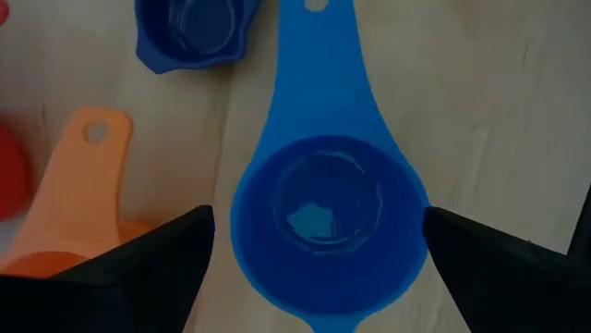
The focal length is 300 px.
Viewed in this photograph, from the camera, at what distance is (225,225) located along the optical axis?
17.4 cm

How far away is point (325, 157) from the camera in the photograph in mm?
157

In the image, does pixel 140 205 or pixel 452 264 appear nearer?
pixel 452 264

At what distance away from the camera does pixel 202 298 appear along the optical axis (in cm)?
18.3

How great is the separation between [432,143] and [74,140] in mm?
171

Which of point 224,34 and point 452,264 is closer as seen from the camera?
point 452,264

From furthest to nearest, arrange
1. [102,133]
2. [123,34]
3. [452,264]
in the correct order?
[123,34]
[102,133]
[452,264]

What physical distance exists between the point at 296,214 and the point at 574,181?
147 millimetres

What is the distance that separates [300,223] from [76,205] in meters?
0.103

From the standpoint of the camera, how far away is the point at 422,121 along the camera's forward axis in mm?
156

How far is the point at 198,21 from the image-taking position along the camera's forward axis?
151 mm

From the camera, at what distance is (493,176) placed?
0.158 meters

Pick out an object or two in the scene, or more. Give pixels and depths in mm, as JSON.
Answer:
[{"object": "blue cup", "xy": [325, 222], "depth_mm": 163}]

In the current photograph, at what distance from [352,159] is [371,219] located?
34mm

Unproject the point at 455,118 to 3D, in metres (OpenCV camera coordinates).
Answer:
(0.082, -0.026, 0.154)

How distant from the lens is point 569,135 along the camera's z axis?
5.96 inches

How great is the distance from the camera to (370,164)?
0.491ft

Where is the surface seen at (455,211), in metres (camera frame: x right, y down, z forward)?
(0.086, 0.023, 0.162)
